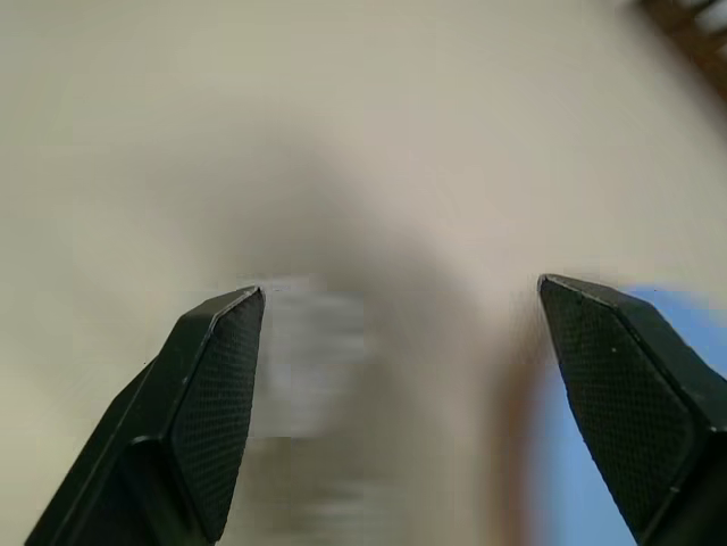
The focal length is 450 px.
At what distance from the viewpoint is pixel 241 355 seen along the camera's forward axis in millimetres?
84

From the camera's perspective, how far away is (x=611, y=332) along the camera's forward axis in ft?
0.24

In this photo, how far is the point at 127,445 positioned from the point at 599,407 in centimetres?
7.3

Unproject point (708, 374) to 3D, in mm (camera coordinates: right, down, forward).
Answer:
(48, 14, 61)

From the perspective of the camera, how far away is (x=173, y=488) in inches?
2.38

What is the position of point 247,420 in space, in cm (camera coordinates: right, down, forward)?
(-2.1, 2.8, 8.4)

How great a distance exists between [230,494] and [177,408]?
0.075 ft

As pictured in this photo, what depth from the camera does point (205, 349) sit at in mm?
69

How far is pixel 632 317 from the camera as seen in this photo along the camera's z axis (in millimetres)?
72

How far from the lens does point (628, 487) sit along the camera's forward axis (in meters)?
0.07

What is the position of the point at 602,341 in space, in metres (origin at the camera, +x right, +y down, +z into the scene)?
(0.041, 0.012, 0.075)

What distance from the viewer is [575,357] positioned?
85 mm

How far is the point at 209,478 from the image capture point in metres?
0.07

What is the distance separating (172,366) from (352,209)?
13.4cm

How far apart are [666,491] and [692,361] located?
19 mm

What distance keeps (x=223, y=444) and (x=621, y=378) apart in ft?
0.21

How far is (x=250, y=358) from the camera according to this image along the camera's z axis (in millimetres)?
89

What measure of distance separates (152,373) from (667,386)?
7.2 cm
